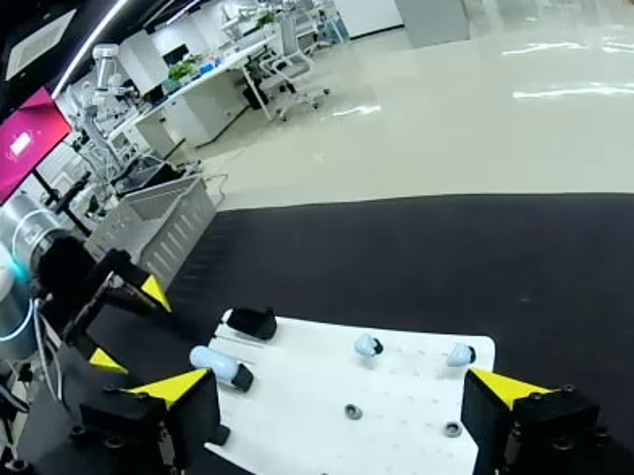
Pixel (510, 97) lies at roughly 1.902m from the camera.
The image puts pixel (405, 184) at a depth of 1.716m.
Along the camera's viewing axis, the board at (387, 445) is 0.216m out.
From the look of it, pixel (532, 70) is 2.058m from the camera.
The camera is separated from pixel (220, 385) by 0.322m.
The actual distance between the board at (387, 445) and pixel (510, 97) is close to 2.366m.
